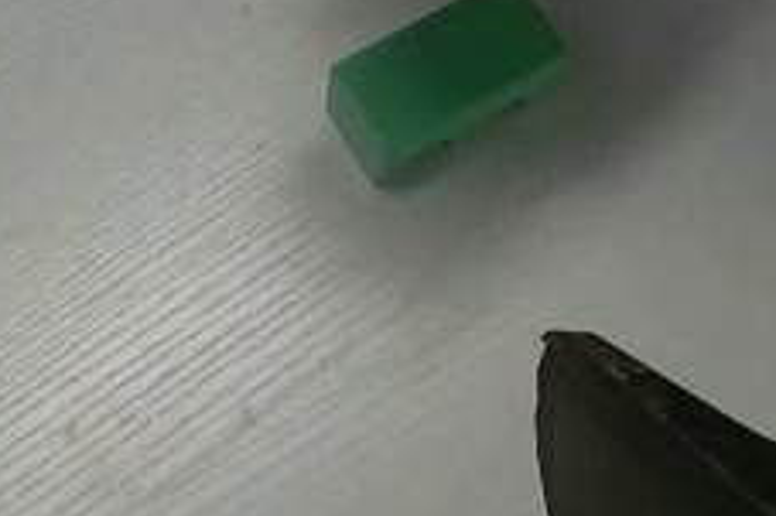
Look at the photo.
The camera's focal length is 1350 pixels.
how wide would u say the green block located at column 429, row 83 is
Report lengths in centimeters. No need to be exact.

I'd put it at 3 centimeters.

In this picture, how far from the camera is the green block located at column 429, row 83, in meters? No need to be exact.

The green block located at column 429, row 83 sits about 0.36 meters away.

